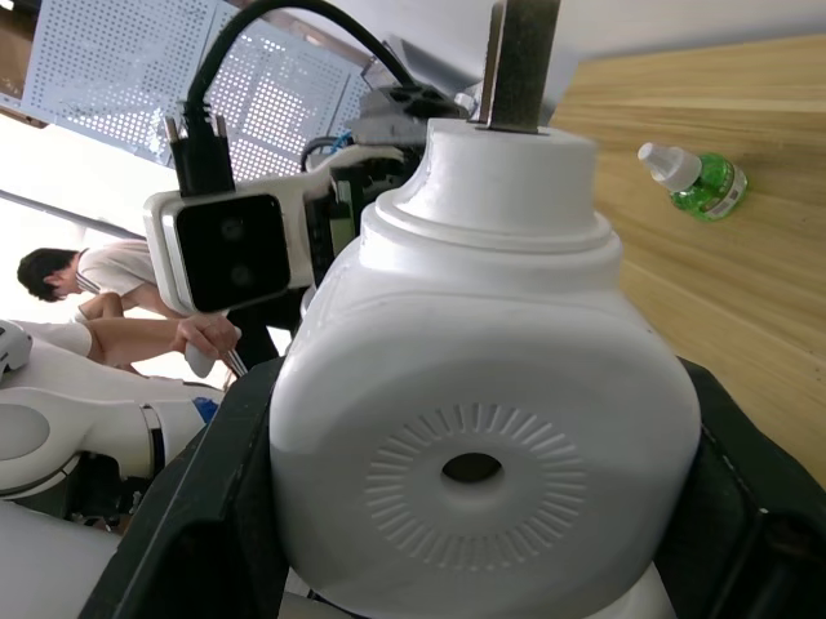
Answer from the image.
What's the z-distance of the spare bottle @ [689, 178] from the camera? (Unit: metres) 0.352 m
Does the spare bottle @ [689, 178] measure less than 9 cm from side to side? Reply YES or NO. YES
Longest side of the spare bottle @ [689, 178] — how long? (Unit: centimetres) 7.8 cm
